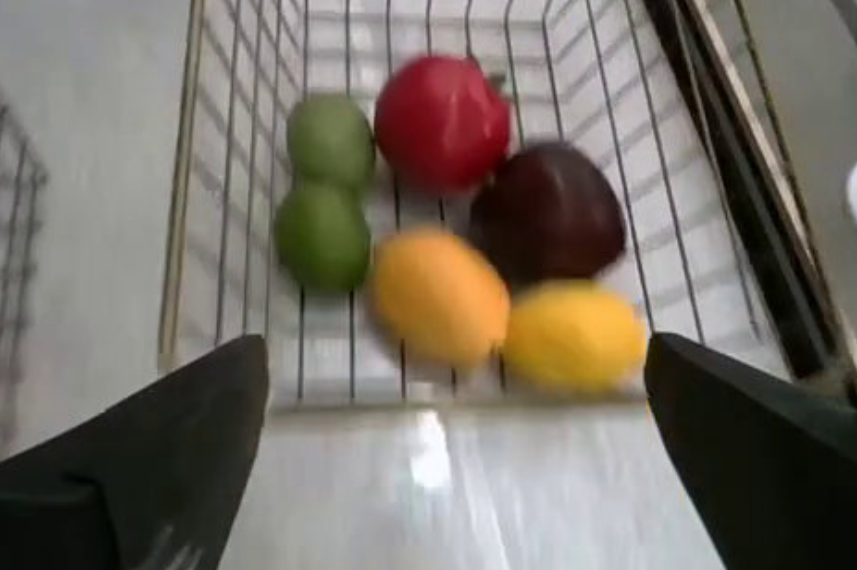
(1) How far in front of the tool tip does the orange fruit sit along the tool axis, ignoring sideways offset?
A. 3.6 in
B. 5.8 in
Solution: B.
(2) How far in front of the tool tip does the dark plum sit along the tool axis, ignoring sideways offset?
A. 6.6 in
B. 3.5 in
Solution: A.
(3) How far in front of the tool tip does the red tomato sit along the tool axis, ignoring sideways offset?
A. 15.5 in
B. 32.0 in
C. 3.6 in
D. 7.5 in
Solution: D.
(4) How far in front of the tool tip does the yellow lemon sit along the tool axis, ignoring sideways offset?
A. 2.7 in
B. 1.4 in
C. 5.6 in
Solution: C.
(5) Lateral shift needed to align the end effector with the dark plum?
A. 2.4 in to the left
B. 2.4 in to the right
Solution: B.
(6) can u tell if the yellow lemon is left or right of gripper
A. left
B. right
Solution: B.
